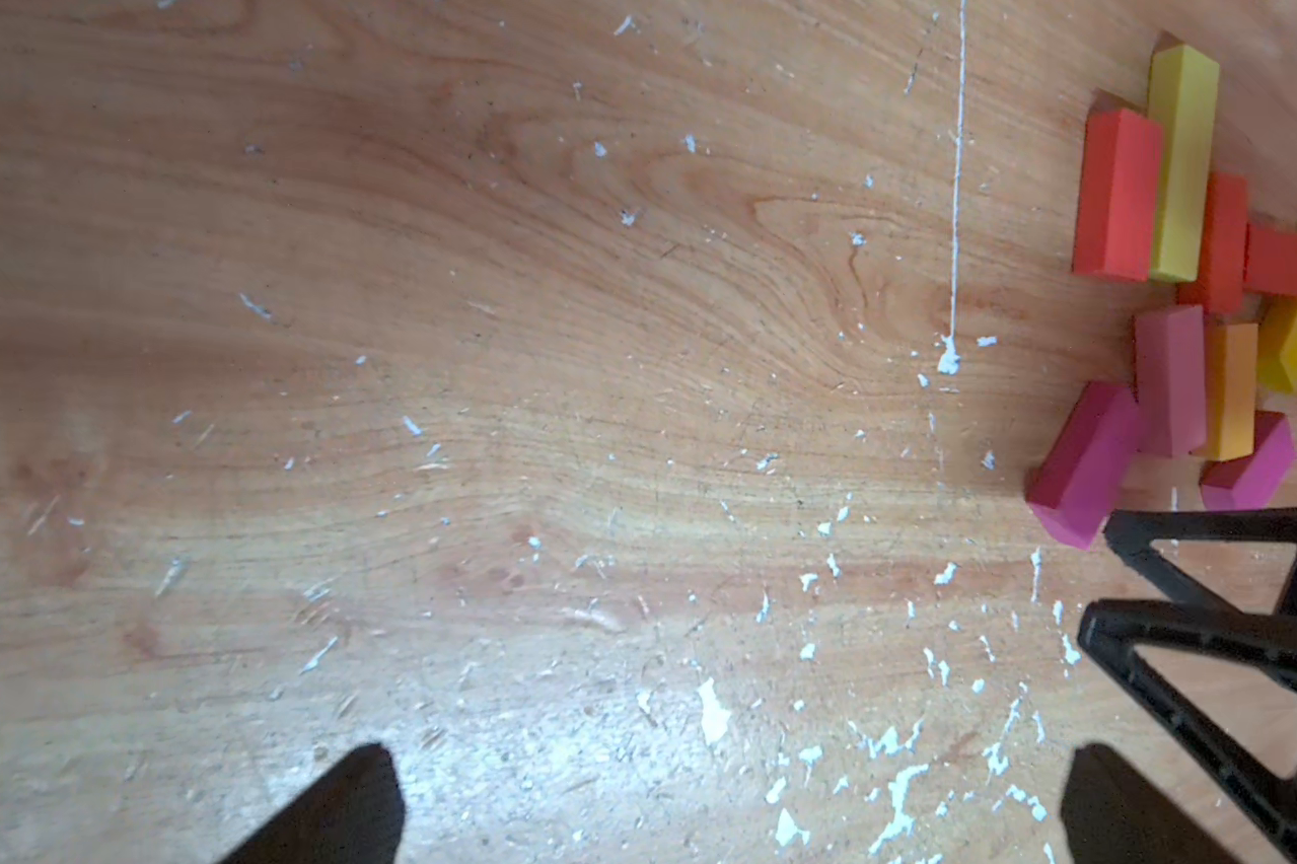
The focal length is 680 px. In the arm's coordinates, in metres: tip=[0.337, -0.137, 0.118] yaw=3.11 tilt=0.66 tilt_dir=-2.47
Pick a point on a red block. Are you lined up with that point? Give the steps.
Red block: at (1126, 139)
Where the gripper would land, going straight down: (538, 574)
Offset right in the image ~ 0.227 m
Offset up in the image ~ 0.131 m
Image right, in the arm's axes = (cos(yaw), sin(yaw)) = (cos(3.11), sin(3.11)) = (-1.000, 0.032)
Image up, in the arm's axes = (-sin(yaw), cos(yaw)) = (-0.032, -1.000)
Move = offset right * image right + offset up * image up = 0.227 * (-1.000, 0.032) + 0.131 * (-0.032, -1.000) = (-0.231, -0.124) m
Goal = tip + move = (0.337, -0.137) + (-0.231, -0.124) = (0.106, -0.261) m
Distance to move = sqrt((-0.231)**2 + (-0.124)**2) = 0.262 m
Lined up (within 0.02 m)? 0.262 >= 0.02, so no
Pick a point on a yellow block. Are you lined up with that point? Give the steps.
Yellow block: at (1295, 316)
Where the gripper would land, going straight down: (538, 574)
Offset right in the image ~ 0.376 m
Offset up in the image ~ 0.069 m
Image right, in the arm's axes = (cos(yaw), sin(yaw)) = (cos(3.11), sin(3.11)) = (-1.000, 0.032)
Image up, in the arm's axes = (-sin(yaw), cos(yaw)) = (-0.032, -1.000)
Move = offset right * image right + offset up * image up = 0.376 * (-1.000, 0.032) + 0.069 * (-0.032, -1.000) = (-0.378, -0.057) m
Goal = tip + move = (0.337, -0.137) + (-0.378, -0.057) = (-0.041, -0.194) m
Distance to move = sqrt((-0.378)**2 + (-0.057)**2) = 0.382 m
Lined up (within 0.02 m)? 0.382 >= 0.02, so no
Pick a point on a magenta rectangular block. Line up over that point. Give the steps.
Magenta rectangular block: at (1072, 490)
Where the gripper would land, going straight down: (538, 574)
Offset right in the image ~ 0.205 m
Offset up in the image ~ 0.002 m
Image right, in the arm's axes = (cos(yaw), sin(yaw)) = (cos(3.11), sin(3.11)) = (-1.000, 0.032)
Image up, in the arm's axes = (-sin(yaw), cos(yaw)) = (-0.032, -1.000)
Move = offset right * image right + offset up * image up = 0.205 * (-1.000, 0.032) + 0.002 * (-0.032, -1.000) = (-0.205, 0.005) m
Goal = tip + move = (0.337, -0.137) + (-0.205, 0.005) = (0.132, -0.132) m
Distance to move = sqrt((-0.205)**2 + 0.005**2) = 0.205 m
Lined up already (within 0.02 m)? 0.205 >= 0.02, so no
